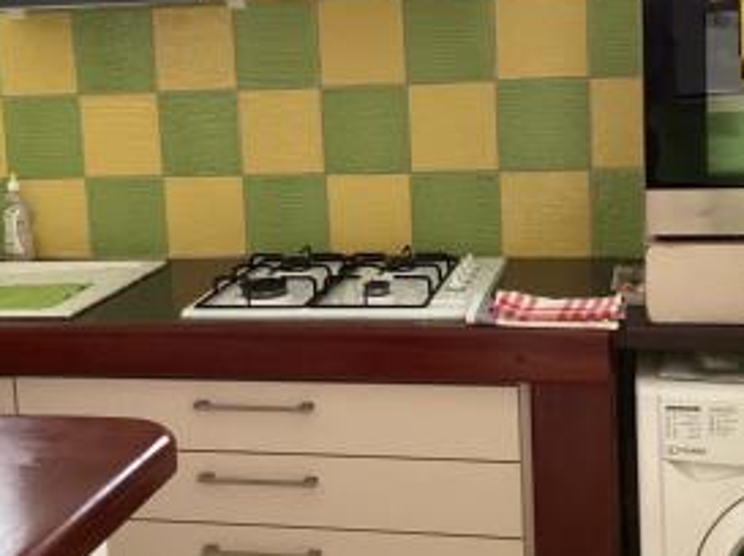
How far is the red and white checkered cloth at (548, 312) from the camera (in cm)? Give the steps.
Opposite edges: (488, 308), (625, 314)
Physical size ≈ 23.5 cm
Size in pixels = √((625 - 488)² + (314 - 308)²) = 137 px
Focal length ≈ 1240 px
Distance = focal length × physical size / size in pixels = 1240 × 23.5 / 137 = 212.7 cm
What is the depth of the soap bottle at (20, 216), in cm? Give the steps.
Opposite edges: (14, 172), (17, 261)
Physical size ≈ 20.4 cm
Size in pixels = √((17 - 14)² + (261 - 172)²) = 89 px
Distance = focal length × physical size / size in pixels = 1240 × 20.4 / 89 = 284.2 cm
